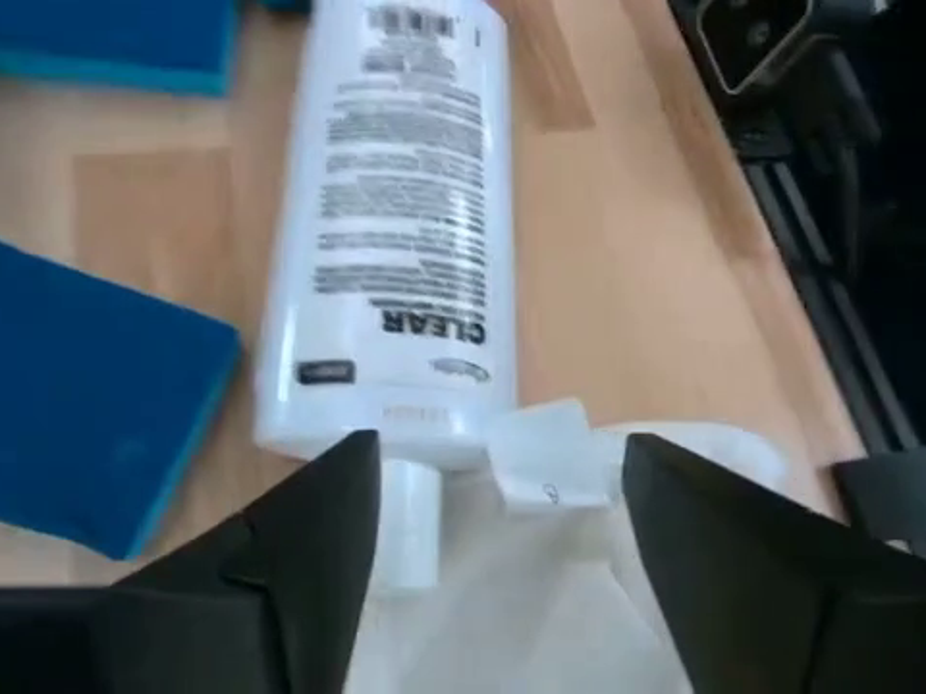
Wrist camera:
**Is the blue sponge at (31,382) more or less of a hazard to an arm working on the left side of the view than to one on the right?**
More

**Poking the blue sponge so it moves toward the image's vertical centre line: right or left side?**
Left

